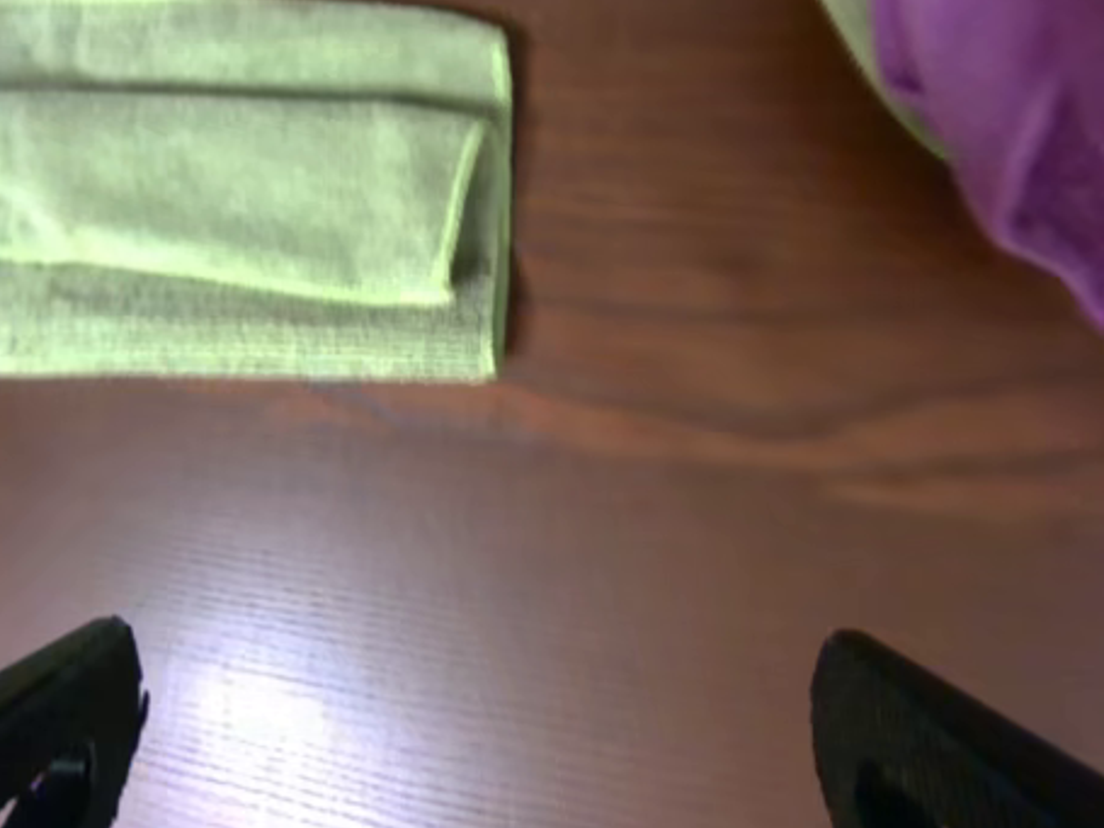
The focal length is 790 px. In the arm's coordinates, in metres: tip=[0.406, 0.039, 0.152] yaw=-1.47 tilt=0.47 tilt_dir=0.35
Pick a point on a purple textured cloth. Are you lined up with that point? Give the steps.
Purple textured cloth: at (1068, 66)
Where the gripper would land: (535, 520)
Offset right in the image ≈ 0.117 m
Offset up in the image ≈ 0.108 m
Image right, in the arm's axes = (cos(yaw), sin(yaw)) = (cos(-1.47), sin(-1.47)) = (0.101, -0.995)
Image up, in the arm's axes = (-sin(yaw), cos(yaw)) = (0.995, 0.101)
Move = offset right × image right + offset up × image up = 0.117 × (0.101, -0.995) + 0.108 × (0.995, 0.101) = (0.119, -0.106) m
Goal = tip + move = (0.406, 0.039) + (0.119, -0.106) = (0.525, -0.067) m
Length of the move = √(0.119² + (-0.106)²) = 0.159 m
Lined up (within 0.02 m)? 0.159 ≥ 0.02, so no
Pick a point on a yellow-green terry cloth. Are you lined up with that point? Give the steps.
Yellow-green terry cloth: at (151, 180)
Where the gripper would land: (535, 520)
Offset right in the image ≈ -0.120 m
Offset up in the image ≈ 0.107 m
Image right, in the arm's axes = (cos(yaw), sin(yaw)) = (cos(-1.47), sin(-1.47)) = (0.101, -0.995)
Image up, in the arm's axes = (-sin(yaw), cos(yaw)) = (0.995, 0.101)
Move = offset right × image right + offset up × image up = -0.120 × (0.101, -0.995) + 0.107 × (0.995, 0.101) = (0.094, 0.130) m
Goal = tip + move = (0.406, 0.039) + (0.094, 0.130) = (0.500, 0.169) m
Length of the move = √(0.094² + 0.130²) = 0.160 m
Lined up (within 0.02 m)? 0.160 ≥ 0.02, so no
